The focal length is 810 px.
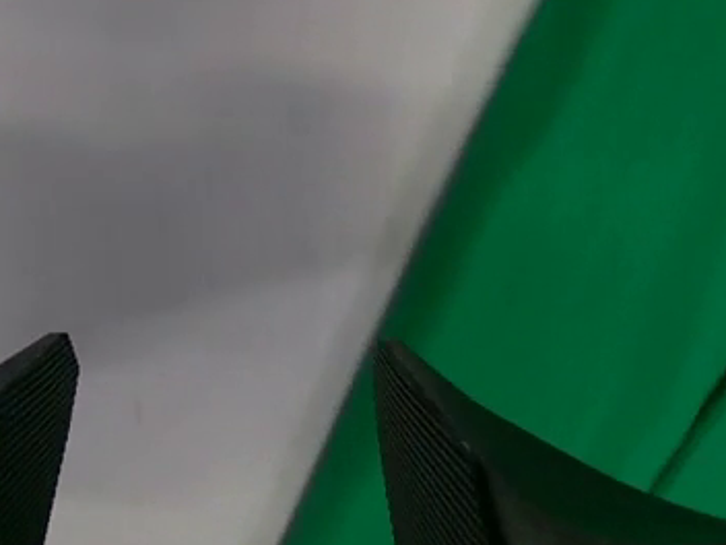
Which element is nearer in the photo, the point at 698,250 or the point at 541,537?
the point at 541,537

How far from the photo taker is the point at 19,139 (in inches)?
5.47

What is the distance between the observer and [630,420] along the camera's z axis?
267mm

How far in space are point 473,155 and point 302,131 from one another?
0.04 metres

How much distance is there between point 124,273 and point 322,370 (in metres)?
0.06

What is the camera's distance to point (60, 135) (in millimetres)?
142

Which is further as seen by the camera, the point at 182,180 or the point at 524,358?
the point at 524,358

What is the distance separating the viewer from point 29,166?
0.14 metres

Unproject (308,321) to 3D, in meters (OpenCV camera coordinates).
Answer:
(-0.013, 0.011, 0.191)

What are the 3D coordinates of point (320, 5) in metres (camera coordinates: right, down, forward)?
(-0.008, -0.050, 0.152)

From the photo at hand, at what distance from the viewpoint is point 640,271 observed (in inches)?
9.08

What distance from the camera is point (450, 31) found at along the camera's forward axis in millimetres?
167

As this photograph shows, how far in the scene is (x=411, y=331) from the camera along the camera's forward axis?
0.677 feet

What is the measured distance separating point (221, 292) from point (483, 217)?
6.5cm

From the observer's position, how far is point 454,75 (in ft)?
0.57

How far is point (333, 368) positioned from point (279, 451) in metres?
0.03

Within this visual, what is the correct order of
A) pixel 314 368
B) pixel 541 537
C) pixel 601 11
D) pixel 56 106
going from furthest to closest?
pixel 314 368, pixel 601 11, pixel 56 106, pixel 541 537

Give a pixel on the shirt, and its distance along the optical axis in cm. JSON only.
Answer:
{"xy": [667, 209], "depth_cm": 22.2}
